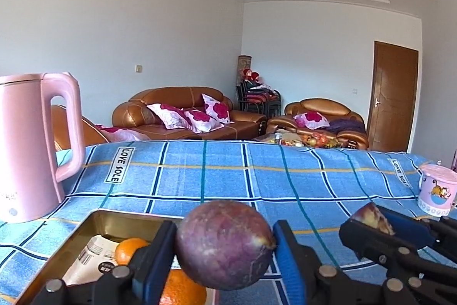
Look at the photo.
Operator: Nearer to camera: the round purple fruit, or the blue checked cloth? Tell me briefly.
Robot: Looks like the round purple fruit.
Operator: Is the round purple fruit's width under 7.3 cm? Reply YES or NO.
Robot: YES.
Operator: Any idea how far the tall pink kettle @ (27, 149) is from the open metal tin @ (49, 272)? Tell me briefly.
Robot: Best guess: 19.9 cm.
Operator: I'd like the distance from the camera to the open metal tin. Tell me briefly.
Robot: Approximately 14.8 cm.
